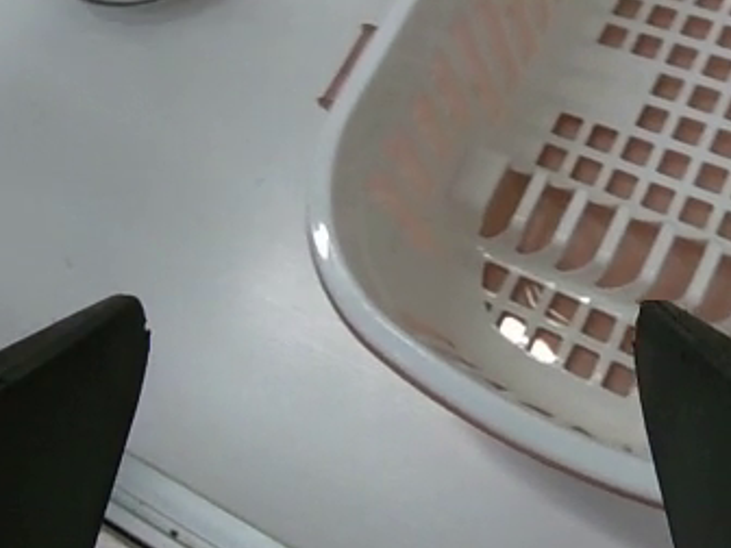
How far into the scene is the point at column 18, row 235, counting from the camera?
0.60 m

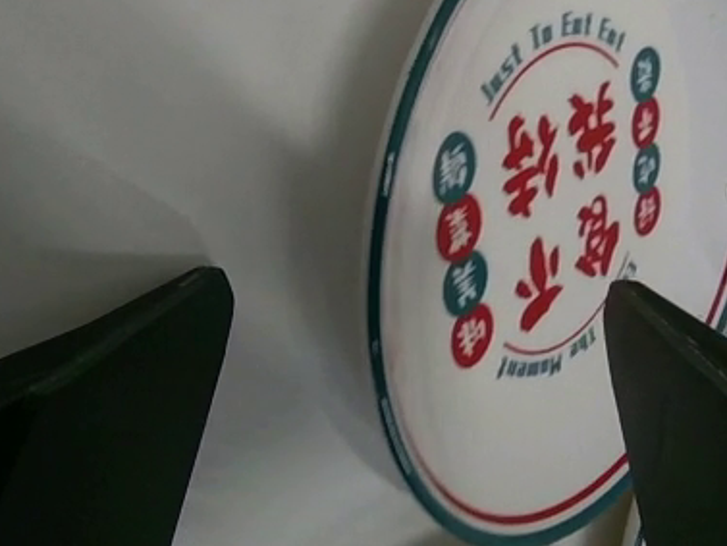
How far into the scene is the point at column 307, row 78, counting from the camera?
0.16 m

